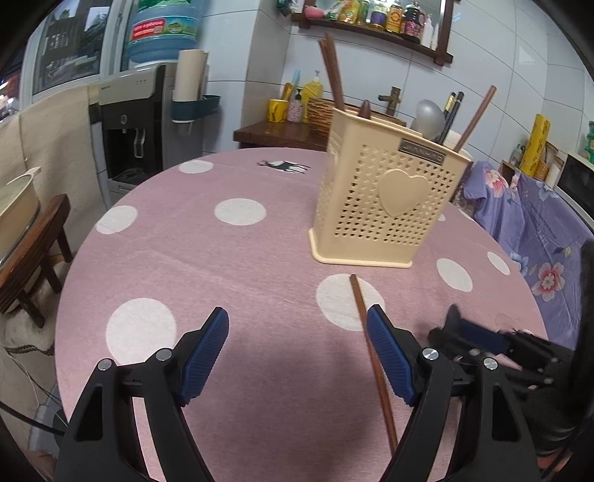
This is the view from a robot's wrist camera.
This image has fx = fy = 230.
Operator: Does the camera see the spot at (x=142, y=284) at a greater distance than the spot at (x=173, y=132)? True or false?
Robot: False
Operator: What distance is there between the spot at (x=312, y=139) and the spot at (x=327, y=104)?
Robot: roughly 134 millimeters
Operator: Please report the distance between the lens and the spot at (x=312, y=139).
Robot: Maybe 704 millimeters.
